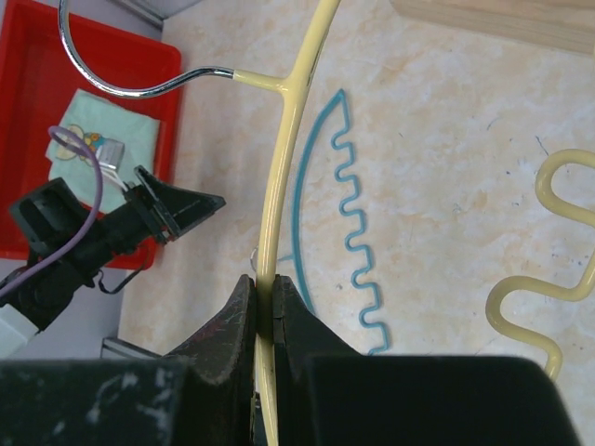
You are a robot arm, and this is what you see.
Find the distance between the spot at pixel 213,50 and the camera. 75.8 cm
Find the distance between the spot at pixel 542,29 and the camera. 39.8 cm
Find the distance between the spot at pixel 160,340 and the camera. 72.4 cm
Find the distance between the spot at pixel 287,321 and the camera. 9.8 cm
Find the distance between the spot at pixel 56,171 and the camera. 70.8 cm
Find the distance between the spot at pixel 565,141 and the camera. 39.8 cm
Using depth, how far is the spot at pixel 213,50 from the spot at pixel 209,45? 2.2 cm
